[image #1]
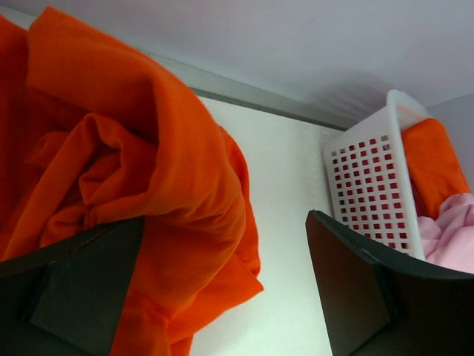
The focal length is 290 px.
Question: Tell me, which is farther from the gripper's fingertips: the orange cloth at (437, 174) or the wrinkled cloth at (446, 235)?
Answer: orange cloth

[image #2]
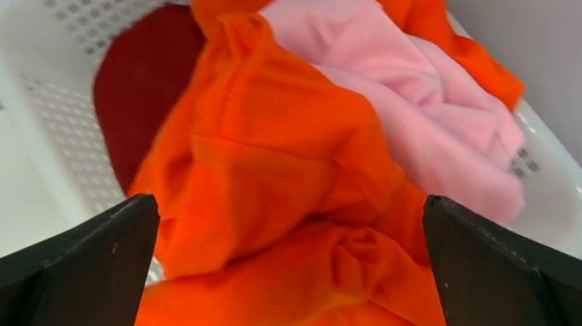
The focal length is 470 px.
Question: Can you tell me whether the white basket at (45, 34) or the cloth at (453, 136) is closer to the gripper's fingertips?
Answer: cloth

